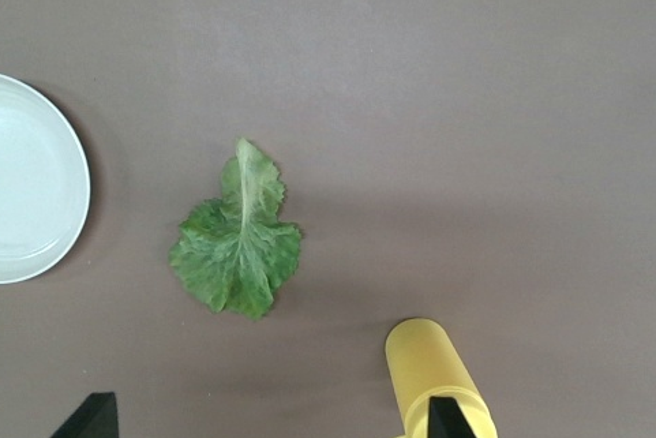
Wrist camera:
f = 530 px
the leaf near (235, 253) sideways correction = 6.0 centimeters left
forward reach from the jaw tips to the leaf near (235, 253) = 34.1 centimeters
